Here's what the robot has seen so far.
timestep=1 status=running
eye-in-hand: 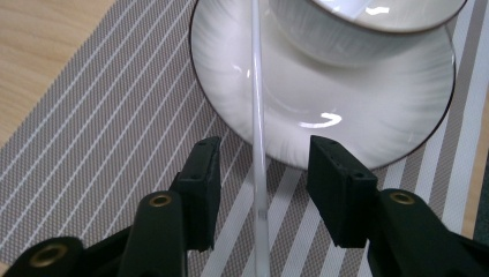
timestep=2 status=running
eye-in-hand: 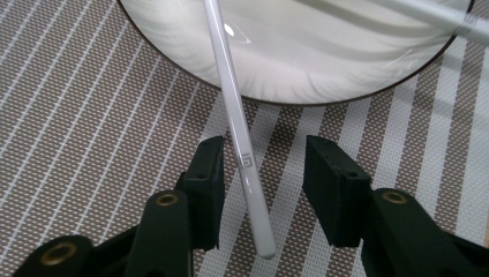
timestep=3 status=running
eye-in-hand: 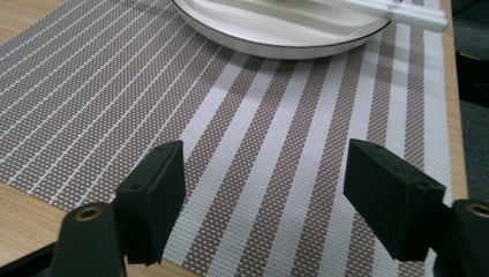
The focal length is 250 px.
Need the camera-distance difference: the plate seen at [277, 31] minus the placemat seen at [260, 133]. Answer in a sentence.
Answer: Behind the placemat seen at [260, 133], at a greater camera distance, sits the plate seen at [277, 31], by 4.3 cm.
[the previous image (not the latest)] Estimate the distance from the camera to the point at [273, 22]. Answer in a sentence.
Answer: The depth of the point at [273, 22] is 13.7 cm.
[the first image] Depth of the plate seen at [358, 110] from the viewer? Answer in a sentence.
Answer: From the look of it, the plate seen at [358, 110] is 18.2 cm from the camera.
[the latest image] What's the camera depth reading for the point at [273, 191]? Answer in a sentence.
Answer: The z-distance from the camera to the point at [273, 191] is 13.0 cm.
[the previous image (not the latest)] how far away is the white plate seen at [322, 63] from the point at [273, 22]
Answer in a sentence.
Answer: The distance separating the point at [273, 22] and the white plate seen at [322, 63] is roughly 3.5 cm.
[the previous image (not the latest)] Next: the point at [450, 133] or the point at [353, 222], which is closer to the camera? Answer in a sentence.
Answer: Checking the point at [450, 133] against the point at [353, 222], the one with less depth is the point at [353, 222].
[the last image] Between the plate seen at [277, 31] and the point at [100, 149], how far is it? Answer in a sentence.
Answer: The segment joining the point at [100, 149] and the plate seen at [277, 31] has a length of 14.8 cm.
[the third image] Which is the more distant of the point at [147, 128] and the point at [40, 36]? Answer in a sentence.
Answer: Checking the point at [147, 128] against the point at [40, 36], the farther from the camera turns out to be the point at [40, 36].
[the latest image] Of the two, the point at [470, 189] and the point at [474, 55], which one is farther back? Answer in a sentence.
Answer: Depth comparison of the point at [470, 189] and the point at [474, 55]: the farther is the point at [474, 55].
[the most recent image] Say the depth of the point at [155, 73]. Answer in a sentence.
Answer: The distance from the camera to the point at [155, 73] is 17.1 cm.
